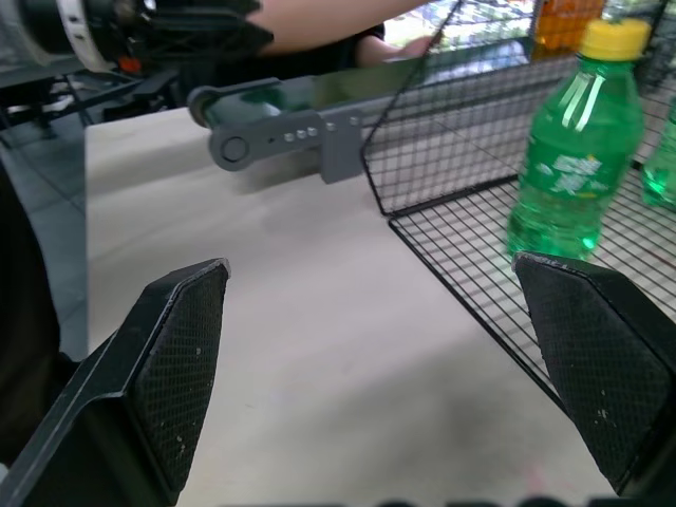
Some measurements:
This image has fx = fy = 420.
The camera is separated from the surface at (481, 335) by 10.3 in.
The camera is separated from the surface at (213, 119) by 14.4 in.
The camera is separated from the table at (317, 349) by 10.1 in.
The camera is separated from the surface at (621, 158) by 9.4 in.
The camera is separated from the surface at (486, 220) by 13.9 in.
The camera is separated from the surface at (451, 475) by 7.7 in.
